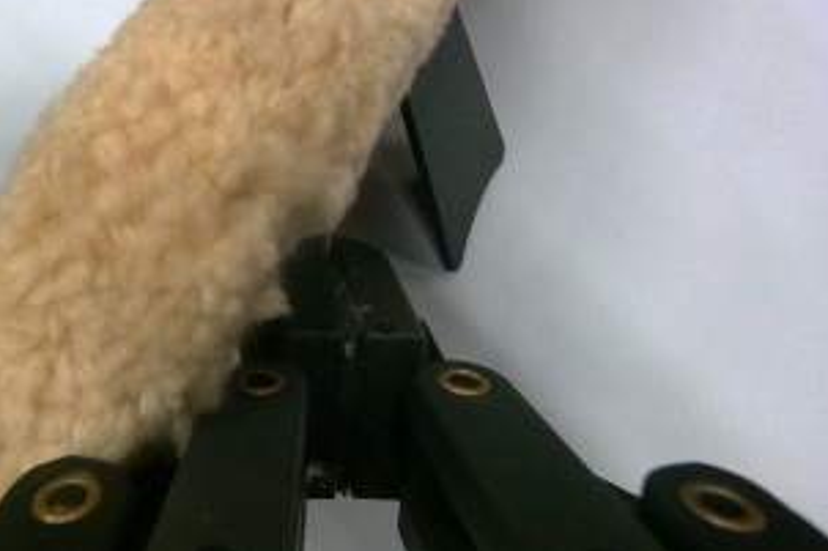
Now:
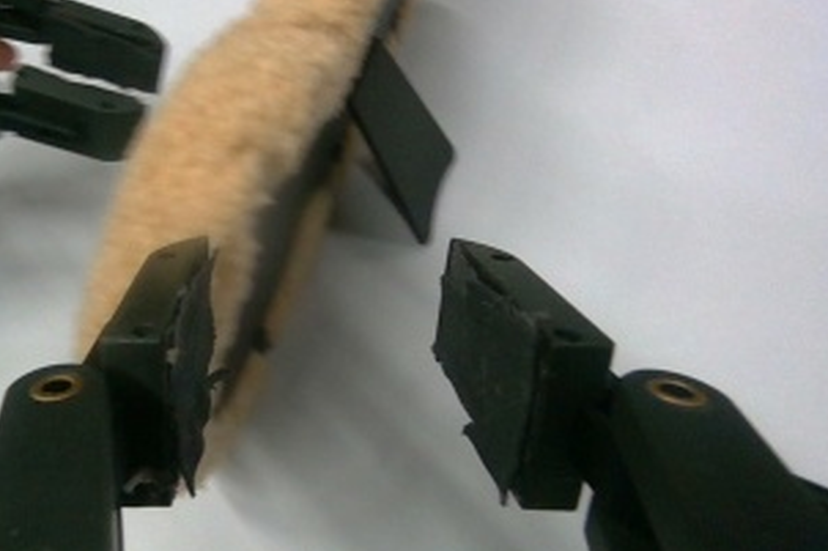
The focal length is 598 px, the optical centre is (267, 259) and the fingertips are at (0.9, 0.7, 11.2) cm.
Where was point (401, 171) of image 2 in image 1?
[442, 178]
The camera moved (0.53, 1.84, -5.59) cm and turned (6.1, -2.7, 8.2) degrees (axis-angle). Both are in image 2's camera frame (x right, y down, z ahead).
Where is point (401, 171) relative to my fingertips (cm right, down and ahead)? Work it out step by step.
In image 1: (442, 178)
Lens distortion: small
With the camera's turn undone = (442, 178) rotated by (-6.1, 2.7, -8.2) degrees = (462, 215)
Shift in x = 462 - 401 = 61 px
Pixels from centre = 462 - 267 = 195 px
Depth = (focal length * move right - pixels from centre * move ahead) / shift = (598 * 0.53 - 195 * (-5.59)) / 61 = (316.94 - (-1090.05)) / 61 = 1406.99 / 61 = 23.1 cm
Right of the camera = (x - centre x) * depth / focal length = (401 - 267) * 23.1 / 598 = 5.2 cm
Down from the camera = (y - centre y) * depth / focal length = (171 - 259) * 23.1 / 598 = -3.4 cm
Offset = (right, down, depth) - fingertips = (5.2, -3.4, 23.1) - (0.9, 0.7, 11.2) = (4.3, -4.1, 11.9) cm
Is that point where the fingertips would close? no
